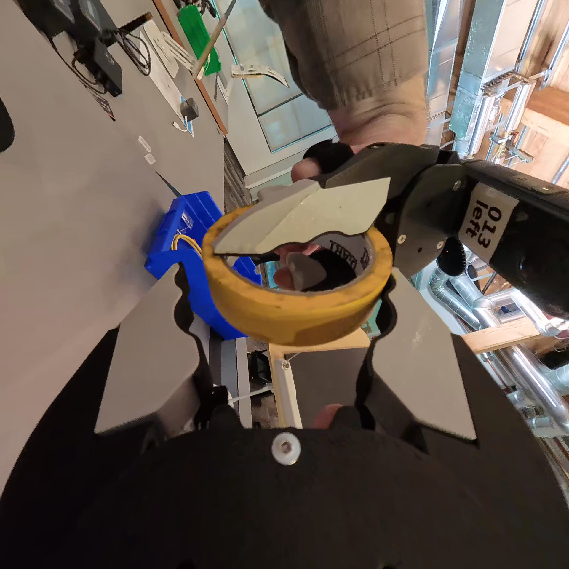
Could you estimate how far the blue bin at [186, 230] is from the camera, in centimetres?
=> Roughly 55.0 cm.
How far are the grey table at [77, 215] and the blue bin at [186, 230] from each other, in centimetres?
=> Roughly 24.1 cm.
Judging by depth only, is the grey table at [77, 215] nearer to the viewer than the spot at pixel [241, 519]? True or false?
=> False.
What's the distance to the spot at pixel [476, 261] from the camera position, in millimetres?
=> Roughly 3503 mm.
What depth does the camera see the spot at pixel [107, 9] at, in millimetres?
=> Roughly 700 mm.
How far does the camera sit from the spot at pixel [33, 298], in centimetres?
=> Roughly 24.0 cm.
